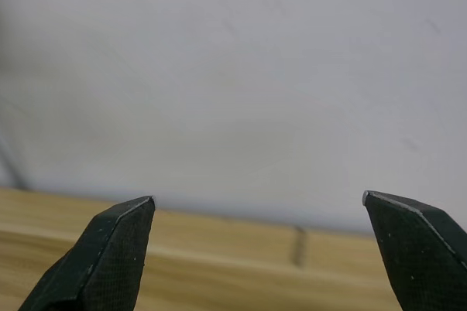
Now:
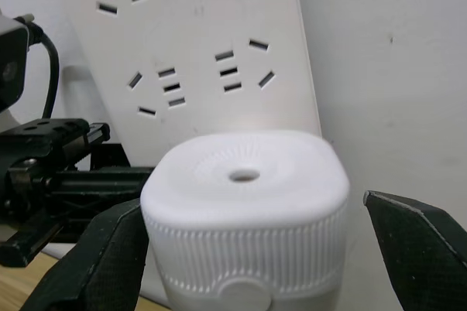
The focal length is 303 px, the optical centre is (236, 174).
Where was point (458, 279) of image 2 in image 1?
on the gripper
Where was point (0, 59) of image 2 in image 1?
out of view
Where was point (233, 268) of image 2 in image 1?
out of view
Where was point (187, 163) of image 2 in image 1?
out of view
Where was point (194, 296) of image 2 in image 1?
out of view
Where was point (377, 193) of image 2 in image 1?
on the gripper
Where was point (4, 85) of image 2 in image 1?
out of view
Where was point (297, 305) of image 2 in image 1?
out of view
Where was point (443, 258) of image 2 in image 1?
on the gripper
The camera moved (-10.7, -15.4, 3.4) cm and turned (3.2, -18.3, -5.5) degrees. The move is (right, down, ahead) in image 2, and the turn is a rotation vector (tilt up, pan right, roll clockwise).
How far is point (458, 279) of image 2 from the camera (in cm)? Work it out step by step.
Same point in image 1: it moves with the camera, so can't triangulate
Depth ≈ 6.0 cm
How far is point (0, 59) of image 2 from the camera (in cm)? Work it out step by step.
Same point in image 1: out of view, so can't triangulate
Depth ≈ 12.0 cm
